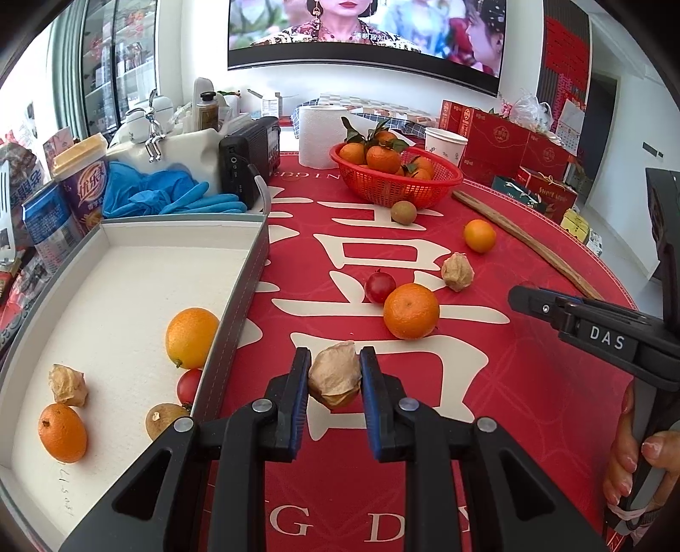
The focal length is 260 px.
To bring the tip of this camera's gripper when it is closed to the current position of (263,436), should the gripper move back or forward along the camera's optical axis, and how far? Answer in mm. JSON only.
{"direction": "back", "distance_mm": 64}

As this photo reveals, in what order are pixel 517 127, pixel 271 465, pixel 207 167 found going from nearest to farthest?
pixel 271 465 < pixel 207 167 < pixel 517 127

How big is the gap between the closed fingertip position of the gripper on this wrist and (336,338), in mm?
35

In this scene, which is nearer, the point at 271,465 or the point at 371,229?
the point at 271,465

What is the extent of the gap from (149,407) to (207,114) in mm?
264

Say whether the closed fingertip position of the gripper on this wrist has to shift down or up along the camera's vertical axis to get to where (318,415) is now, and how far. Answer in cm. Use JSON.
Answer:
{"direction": "down", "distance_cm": 3.2}

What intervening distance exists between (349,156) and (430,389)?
270 mm

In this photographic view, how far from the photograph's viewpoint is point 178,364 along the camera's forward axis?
11.7cm

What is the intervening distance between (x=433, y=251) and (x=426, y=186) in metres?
0.069

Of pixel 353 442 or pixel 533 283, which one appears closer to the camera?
pixel 353 442

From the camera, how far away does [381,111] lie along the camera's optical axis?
3.988 feet

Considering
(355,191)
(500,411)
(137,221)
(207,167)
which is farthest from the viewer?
(355,191)

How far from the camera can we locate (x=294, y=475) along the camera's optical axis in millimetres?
105

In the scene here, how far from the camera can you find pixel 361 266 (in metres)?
0.216

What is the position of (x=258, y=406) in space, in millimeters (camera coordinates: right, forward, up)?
(-24, 75, -37)

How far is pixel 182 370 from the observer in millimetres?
136

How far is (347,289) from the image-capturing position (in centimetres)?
19.7

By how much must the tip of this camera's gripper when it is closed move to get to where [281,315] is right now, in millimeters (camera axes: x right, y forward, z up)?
(-35, 46, 18)

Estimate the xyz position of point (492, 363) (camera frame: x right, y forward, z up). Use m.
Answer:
(0.111, 0.153, -0.051)

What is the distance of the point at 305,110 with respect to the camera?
325mm

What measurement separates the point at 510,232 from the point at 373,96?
167.9 centimetres

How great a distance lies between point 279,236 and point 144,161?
0.191m

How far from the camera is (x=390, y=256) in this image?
0.751 ft

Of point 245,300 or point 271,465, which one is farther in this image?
point 245,300

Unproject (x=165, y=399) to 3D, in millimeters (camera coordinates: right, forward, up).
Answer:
(-99, 121, -65)

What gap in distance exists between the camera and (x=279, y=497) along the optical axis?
9.6cm

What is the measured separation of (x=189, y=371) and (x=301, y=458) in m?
0.074
